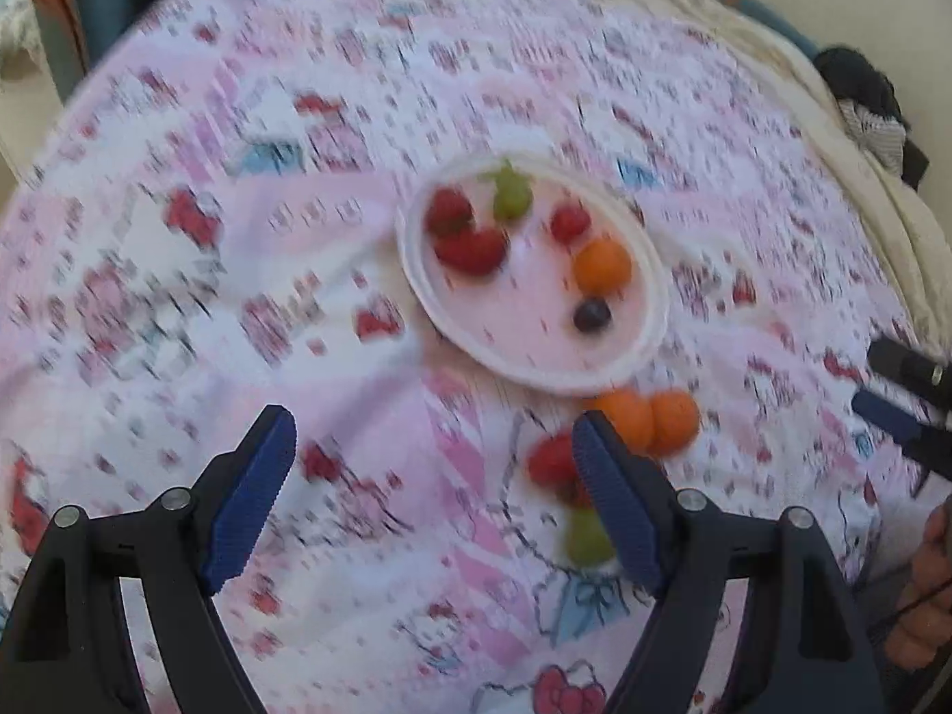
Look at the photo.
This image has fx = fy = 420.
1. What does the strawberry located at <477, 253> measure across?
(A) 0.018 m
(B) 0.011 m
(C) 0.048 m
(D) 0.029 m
(D) 0.029 m
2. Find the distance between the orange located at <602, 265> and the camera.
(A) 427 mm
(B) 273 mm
(B) 273 mm
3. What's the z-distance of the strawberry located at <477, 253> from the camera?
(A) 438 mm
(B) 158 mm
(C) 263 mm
(C) 263 mm
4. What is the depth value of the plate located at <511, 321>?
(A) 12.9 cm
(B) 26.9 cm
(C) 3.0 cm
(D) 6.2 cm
(B) 26.9 cm
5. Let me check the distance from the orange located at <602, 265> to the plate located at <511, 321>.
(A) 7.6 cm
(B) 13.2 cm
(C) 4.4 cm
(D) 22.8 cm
(A) 7.6 cm
